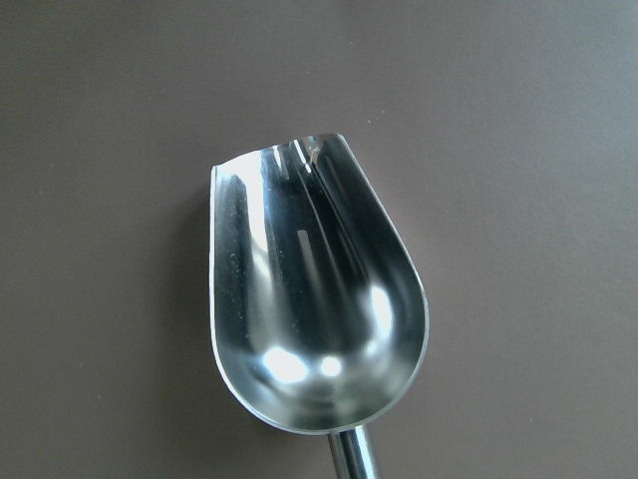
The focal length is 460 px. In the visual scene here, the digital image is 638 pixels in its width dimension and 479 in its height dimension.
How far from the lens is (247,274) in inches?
8.74

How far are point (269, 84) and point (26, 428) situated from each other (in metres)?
0.235

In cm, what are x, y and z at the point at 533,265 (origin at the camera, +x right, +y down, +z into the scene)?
(11.2, 1.5, 24.1)

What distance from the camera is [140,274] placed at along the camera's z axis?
0.844 ft

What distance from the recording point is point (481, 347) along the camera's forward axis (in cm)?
23.9

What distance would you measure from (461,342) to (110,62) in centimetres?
25.5

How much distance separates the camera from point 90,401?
0.253 m

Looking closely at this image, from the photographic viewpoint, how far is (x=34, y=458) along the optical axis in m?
0.252

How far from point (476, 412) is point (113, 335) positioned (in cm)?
19.8

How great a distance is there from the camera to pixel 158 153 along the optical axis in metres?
0.263

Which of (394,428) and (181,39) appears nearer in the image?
(394,428)

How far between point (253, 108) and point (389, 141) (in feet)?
0.258

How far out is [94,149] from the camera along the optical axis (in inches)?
10.51

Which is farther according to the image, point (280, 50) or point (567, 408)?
point (280, 50)

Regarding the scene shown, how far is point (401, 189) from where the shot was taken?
25.0 centimetres

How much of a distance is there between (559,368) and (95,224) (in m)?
0.263

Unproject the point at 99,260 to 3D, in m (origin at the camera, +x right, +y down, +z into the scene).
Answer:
(-0.125, 0.013, 0.260)

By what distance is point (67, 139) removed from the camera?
0.882 feet

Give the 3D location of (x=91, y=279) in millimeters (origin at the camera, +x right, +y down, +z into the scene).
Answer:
(-129, 24, 259)

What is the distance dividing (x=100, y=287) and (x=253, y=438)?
0.389 feet
